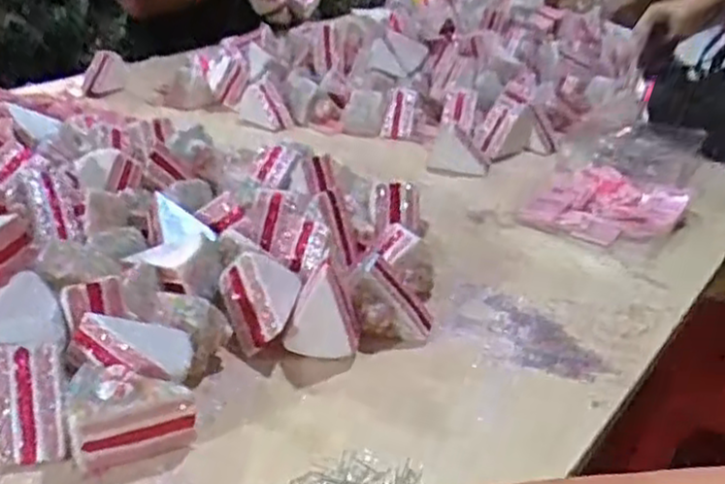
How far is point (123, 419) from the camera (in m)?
0.517
